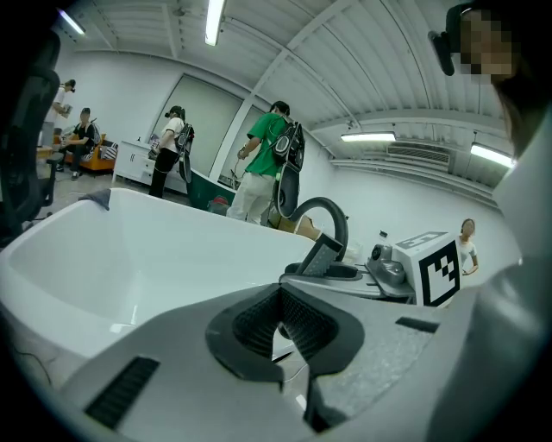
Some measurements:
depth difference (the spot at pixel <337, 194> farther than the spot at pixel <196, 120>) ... 1.71 m
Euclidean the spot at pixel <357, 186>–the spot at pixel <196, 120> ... 4.43 m
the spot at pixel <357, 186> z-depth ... 3.36 m
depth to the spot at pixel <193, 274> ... 0.63 m
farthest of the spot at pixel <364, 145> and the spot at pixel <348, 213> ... the spot at pixel <348, 213>
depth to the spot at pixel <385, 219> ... 2.62 m
